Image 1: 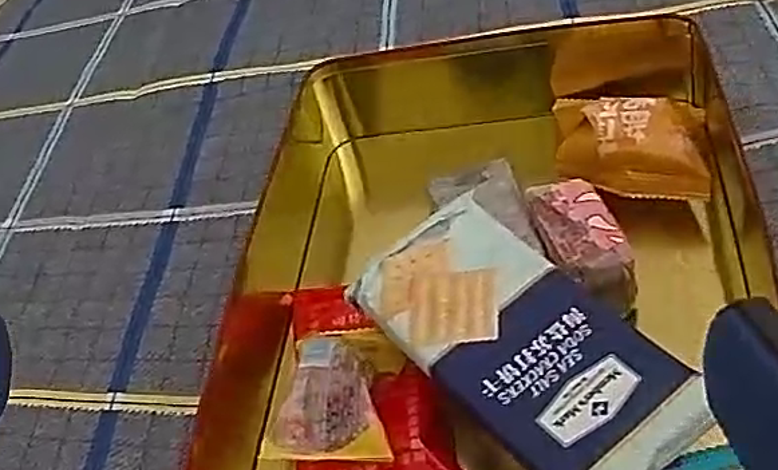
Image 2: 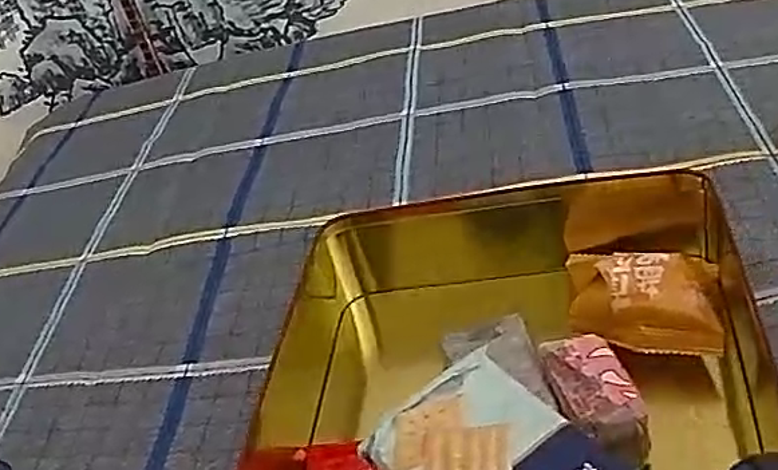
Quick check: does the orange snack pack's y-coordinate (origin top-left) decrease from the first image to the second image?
no

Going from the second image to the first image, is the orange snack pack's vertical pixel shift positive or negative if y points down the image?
negative

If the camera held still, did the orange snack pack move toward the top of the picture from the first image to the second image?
no

